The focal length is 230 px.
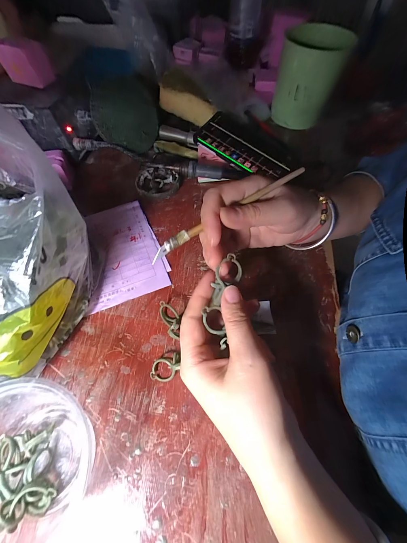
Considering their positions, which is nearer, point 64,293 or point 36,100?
point 64,293

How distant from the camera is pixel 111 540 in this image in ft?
0.573

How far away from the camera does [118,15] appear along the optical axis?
387 millimetres

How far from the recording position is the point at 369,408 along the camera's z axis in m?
0.181

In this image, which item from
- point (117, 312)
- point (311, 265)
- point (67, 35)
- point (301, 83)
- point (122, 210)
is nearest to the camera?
point (117, 312)

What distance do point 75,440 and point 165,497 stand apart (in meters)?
0.092

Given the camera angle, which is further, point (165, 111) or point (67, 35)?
point (67, 35)

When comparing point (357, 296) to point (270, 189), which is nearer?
point (270, 189)

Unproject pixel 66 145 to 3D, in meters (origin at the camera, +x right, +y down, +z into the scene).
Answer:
(-0.213, -0.196, 0.353)

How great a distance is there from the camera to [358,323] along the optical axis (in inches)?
8.44

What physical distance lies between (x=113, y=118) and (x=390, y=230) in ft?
1.346

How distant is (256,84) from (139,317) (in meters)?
0.551

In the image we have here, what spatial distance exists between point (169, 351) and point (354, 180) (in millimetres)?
331

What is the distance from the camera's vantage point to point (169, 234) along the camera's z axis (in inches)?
12.64

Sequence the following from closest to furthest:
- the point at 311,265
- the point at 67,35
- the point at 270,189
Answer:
the point at 270,189 < the point at 311,265 < the point at 67,35

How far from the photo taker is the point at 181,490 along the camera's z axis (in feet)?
0.621

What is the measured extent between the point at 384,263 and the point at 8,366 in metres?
0.336

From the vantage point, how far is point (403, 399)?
0.168 m

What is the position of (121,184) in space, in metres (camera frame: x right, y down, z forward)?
(-0.140, -0.149, 0.389)

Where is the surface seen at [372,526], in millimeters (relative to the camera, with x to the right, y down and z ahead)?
(113, 170, 151)

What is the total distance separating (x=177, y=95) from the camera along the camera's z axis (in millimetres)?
406

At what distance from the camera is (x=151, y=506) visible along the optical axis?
0.604 ft

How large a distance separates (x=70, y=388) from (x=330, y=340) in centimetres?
27.7
